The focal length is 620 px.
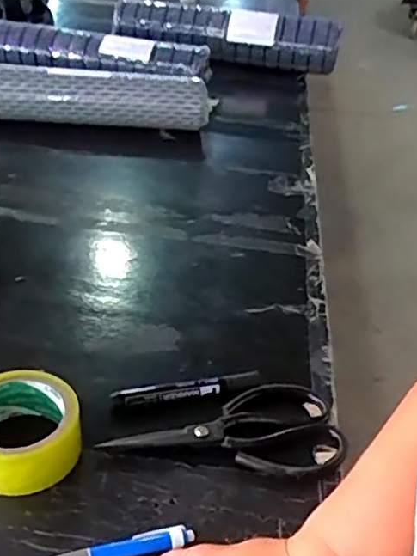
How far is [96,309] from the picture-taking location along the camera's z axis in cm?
67.8

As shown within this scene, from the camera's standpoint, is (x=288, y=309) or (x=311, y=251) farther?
(x=311, y=251)

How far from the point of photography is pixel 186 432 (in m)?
0.534

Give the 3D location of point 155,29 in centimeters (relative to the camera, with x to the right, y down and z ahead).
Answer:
(-11.7, -53.5, 139.9)

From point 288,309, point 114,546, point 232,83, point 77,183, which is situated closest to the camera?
point 114,546

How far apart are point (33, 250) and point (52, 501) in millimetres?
357

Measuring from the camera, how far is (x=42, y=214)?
822 mm

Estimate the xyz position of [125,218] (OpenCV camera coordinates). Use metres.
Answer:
(-0.111, -0.079, 0.844)

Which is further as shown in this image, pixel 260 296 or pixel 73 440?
pixel 260 296

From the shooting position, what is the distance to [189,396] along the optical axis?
0.569 m

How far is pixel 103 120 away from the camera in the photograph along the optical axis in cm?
106.9

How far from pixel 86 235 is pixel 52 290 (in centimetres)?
12.1

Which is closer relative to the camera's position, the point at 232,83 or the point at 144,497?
the point at 144,497

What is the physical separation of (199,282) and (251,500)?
11.93 inches

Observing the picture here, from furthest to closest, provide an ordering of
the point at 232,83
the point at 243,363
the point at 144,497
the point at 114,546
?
the point at 232,83, the point at 243,363, the point at 144,497, the point at 114,546

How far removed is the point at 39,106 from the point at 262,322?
2.007 ft

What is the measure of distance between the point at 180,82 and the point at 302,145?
235mm

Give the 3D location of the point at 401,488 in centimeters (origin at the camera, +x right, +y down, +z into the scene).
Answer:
(11.5, 12.5, 36.5)

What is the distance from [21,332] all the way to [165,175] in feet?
1.298

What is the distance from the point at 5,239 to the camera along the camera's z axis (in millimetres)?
746

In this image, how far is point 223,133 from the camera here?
1113 mm

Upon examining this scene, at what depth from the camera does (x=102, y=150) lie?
1005 millimetres

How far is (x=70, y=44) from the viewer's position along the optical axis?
124.2 centimetres
